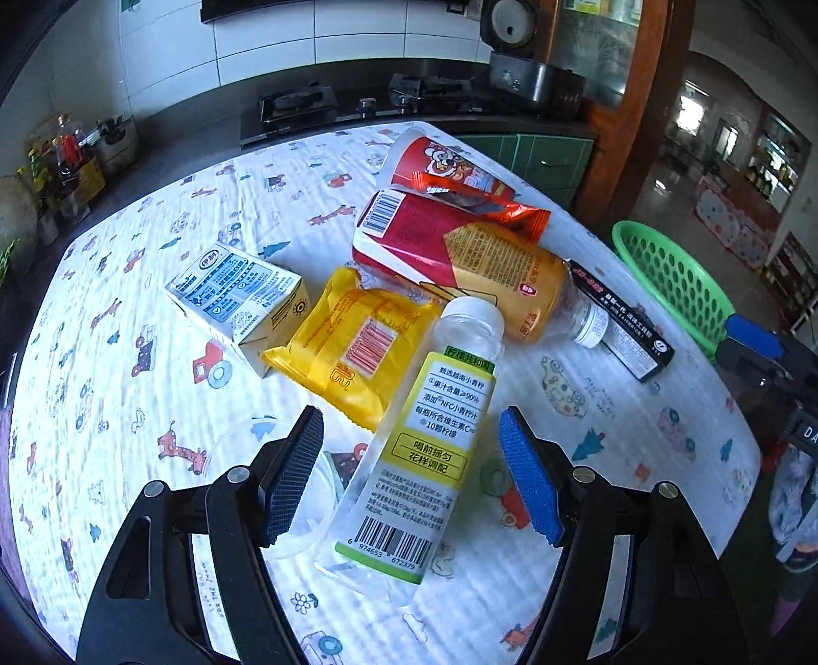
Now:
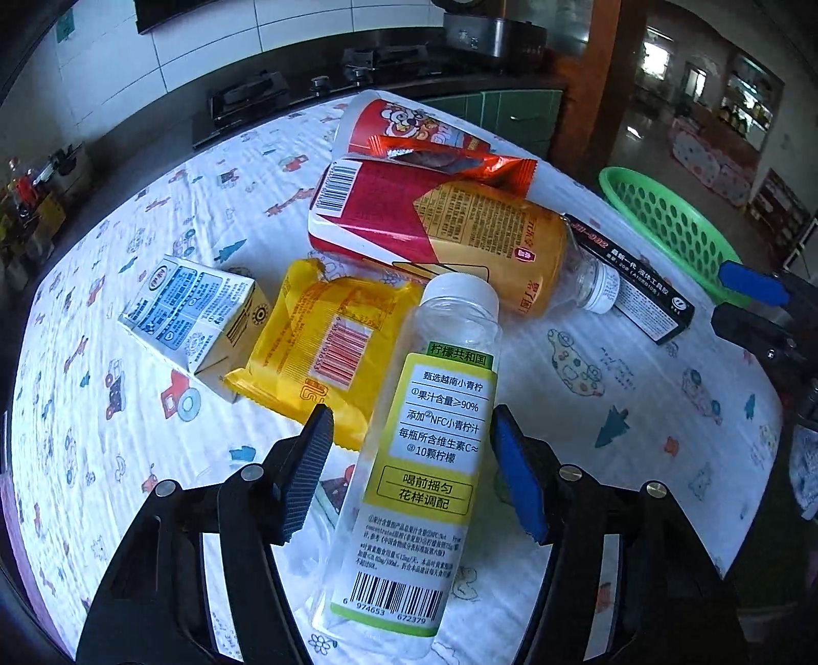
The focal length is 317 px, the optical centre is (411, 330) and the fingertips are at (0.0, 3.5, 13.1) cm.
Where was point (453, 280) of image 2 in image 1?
[469, 302]
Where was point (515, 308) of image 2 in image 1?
[515, 332]
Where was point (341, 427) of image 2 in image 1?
[360, 409]
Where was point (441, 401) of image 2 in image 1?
[450, 390]
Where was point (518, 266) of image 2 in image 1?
[521, 298]
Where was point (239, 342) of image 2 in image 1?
[279, 327]
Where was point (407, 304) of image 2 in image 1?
[428, 317]
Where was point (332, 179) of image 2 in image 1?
[378, 205]
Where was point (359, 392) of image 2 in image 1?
[380, 381]
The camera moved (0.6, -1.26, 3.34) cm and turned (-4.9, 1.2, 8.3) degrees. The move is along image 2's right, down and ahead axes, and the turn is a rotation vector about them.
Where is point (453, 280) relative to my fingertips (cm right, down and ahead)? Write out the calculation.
In image 1: (469, 302)
Lens distortion: small
Without the rotation = (469, 302) rotated by (4.9, -1.2, -8.3) degrees = (456, 267)
Shift in y = 267 − 280 = -13 px
Pixels from centre = 267 − 330 = -63 px
Depth = (focal length × move down − pixels from centre × move ahead) ÷ shift = (317 × (-1.26) − (-63) × 3.34) ÷ (-13) = (-399.42 − (-210.42)) ÷ (-13) = -189 ÷ (-13) = 14.5 cm
Right of the camera = (x − centre x) × depth ÷ focal length = (453 − 411) × 14.5 ÷ 317 = 1.9 cm
Down from the camera = (y − centre y) × depth ÷ focal length = (280 − 330) × 14.5 ÷ 317 = -2.3 cm
Offset = (right, down, depth) − fingertips = (1.9, -2.3, 14.5) − (0.0, 3.5, 13.1) = (1.9, -5.8, 1.4) cm
Between the fingers? no
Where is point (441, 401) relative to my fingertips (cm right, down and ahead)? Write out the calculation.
In image 1: (450, 390)
Lens distortion: small
Without the rotation = (450, 390) rotated by (4.9, -1.2, -8.3) degrees = (449, 357)
Shift in y = 357 − 401 = -44 px
Pixels from centre = 357 − 330 = 27 px
Depth = (focal length × move down − pixels from centre × move ahead) ÷ shift = (317 × (-1.26) − 27 × 3.34) ÷ (-44) = (-399.42 − 90.18) ÷ (-44) = -489.6 ÷ (-44) = 11.1 cm
Right of the camera = (x − centre x) × depth ÷ focal length = (441 − 411) × 11.1 ÷ 317 = 1.1 cm
Down from the camera = (y − centre y) × depth ÷ focal length = (401 − 330) × 11.1 ÷ 317 = 2.5 cm
Offset = (right, down, depth) − fingertips = (1.1, 2.5, 11.1) − (0.0, 3.5, 13.1) = (1.1, -1.0, -2.0) cm
Between the fingers? maybe
